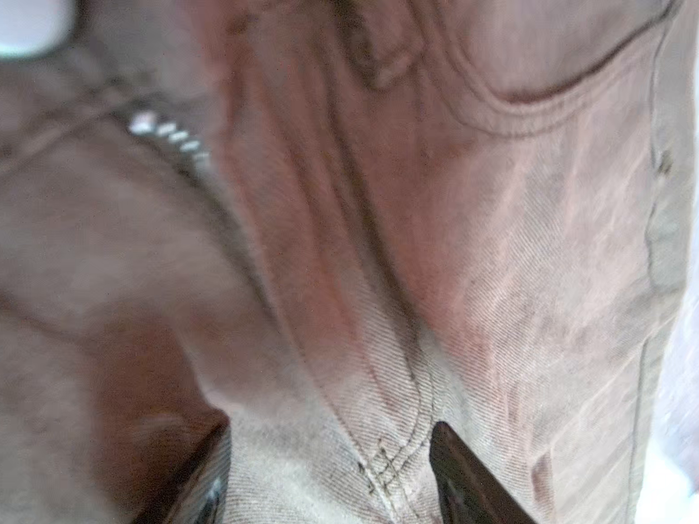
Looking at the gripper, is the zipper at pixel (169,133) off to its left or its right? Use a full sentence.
With the gripper as reference, the zipper at pixel (169,133) sits to the left.
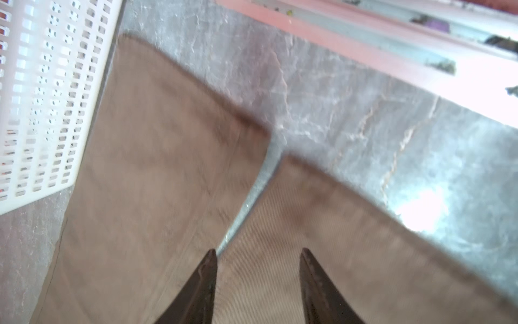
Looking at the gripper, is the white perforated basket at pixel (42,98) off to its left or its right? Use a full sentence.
With the gripper as reference, the white perforated basket at pixel (42,98) sits to the left.
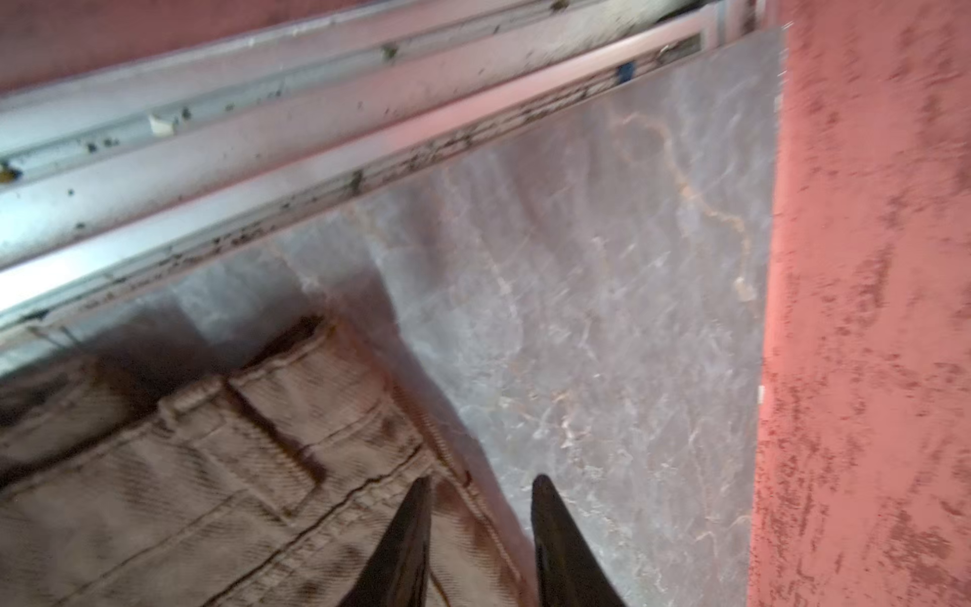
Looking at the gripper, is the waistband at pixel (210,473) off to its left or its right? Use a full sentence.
With the gripper as reference, the waistband at pixel (210,473) sits to the left.
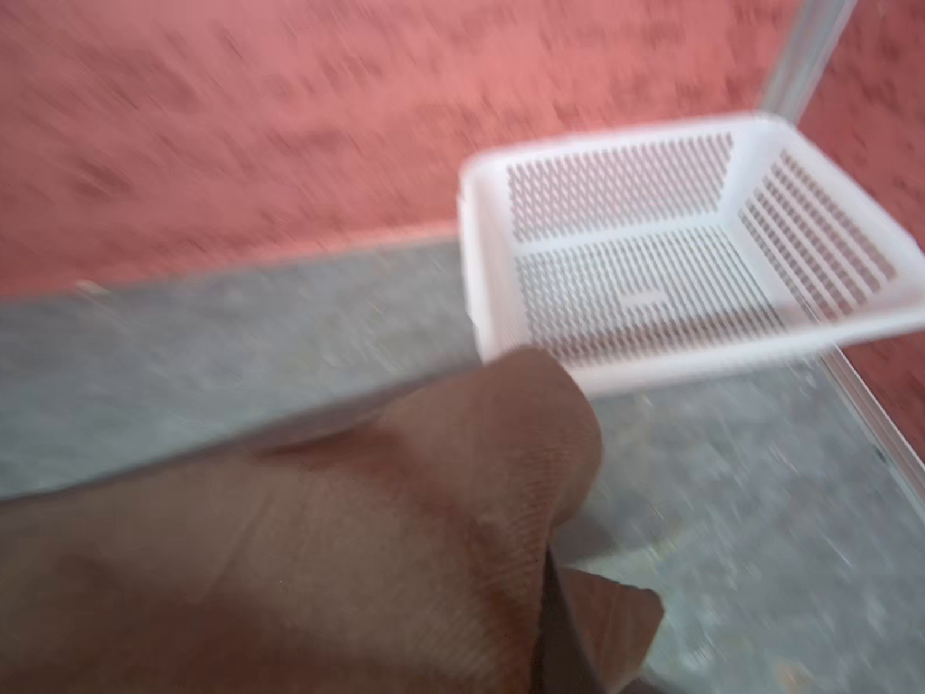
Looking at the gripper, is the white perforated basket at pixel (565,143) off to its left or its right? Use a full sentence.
With the gripper as reference, the white perforated basket at pixel (565,143) sits to the right.
